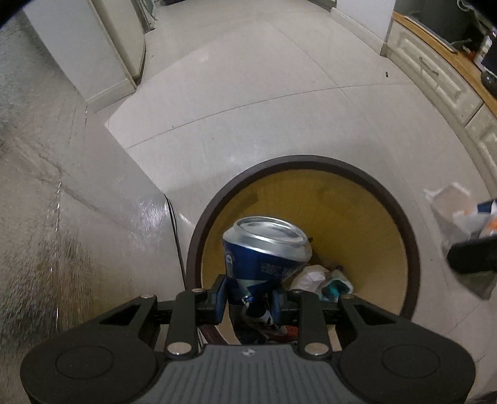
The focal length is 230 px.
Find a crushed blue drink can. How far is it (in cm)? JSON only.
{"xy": [264, 250], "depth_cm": 11.8}
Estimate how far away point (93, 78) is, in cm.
57.4
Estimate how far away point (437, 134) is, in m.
0.55
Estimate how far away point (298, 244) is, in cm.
12.6
